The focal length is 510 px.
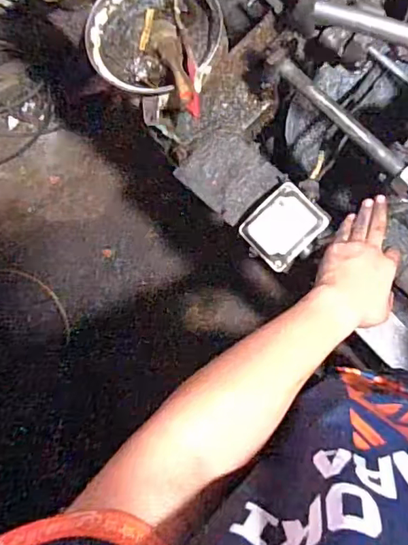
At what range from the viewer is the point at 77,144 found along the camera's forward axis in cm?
145.9

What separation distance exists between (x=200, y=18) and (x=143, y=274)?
913 millimetres

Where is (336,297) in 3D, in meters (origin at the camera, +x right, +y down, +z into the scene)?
(0.132, 0.023, 0.506)

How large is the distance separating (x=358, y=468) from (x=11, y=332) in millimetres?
1290

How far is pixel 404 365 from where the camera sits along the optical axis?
0.62m

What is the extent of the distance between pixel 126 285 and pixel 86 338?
0.557 ft

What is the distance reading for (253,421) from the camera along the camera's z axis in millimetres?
411

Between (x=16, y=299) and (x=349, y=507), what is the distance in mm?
1328

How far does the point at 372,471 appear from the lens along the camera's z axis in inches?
13.32

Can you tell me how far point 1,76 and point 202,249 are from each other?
0.77m

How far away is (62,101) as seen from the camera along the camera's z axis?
1443 millimetres

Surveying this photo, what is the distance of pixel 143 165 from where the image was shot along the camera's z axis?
1.45 meters

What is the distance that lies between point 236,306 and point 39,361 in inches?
20.79

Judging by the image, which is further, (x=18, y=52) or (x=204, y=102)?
(x=18, y=52)

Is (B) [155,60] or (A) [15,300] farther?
(A) [15,300]

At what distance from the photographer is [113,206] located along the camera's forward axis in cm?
147.6

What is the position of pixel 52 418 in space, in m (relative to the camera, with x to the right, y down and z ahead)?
(-0.373, 0.351, 1.445)

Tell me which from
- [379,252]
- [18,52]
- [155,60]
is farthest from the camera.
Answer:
[18,52]

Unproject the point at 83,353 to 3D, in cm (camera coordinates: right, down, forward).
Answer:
(-31.2, 20.1, 147.0)

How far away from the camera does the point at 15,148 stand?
1.49 metres

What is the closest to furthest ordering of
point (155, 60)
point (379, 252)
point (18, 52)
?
point (379, 252) < point (155, 60) < point (18, 52)

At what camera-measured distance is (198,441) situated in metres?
0.39

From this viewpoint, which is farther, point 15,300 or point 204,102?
point 15,300
